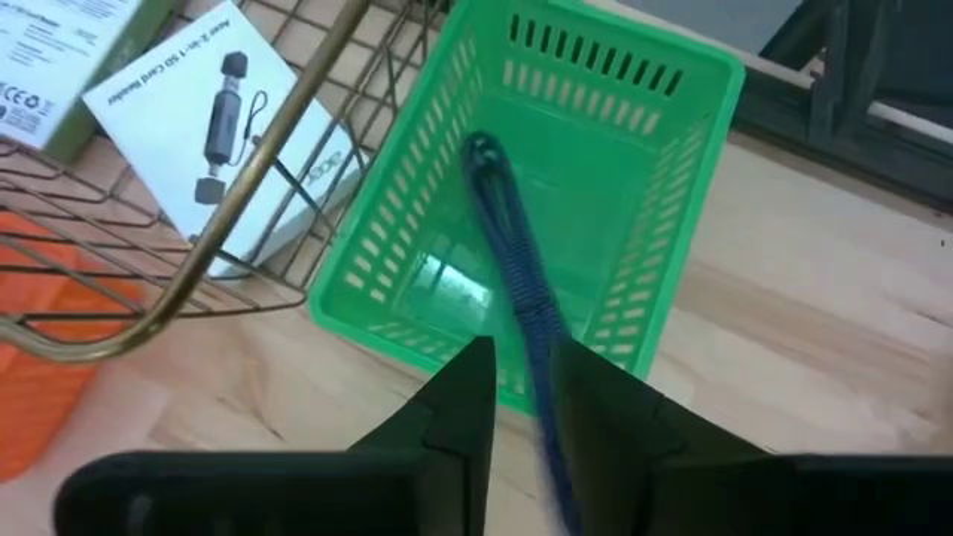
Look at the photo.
- Tell me the sideways offset of the green basket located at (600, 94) relative to the end effector.
- right: 45 millimetres
- sideways move needed to align with the orange bin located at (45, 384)?
- left: 177 millimetres
- Distance from the jaw tips to the orange bin along the approach axis?
- 61 millimetres
- Can you tell how far the green basket is from the camera?
- 215 millimetres
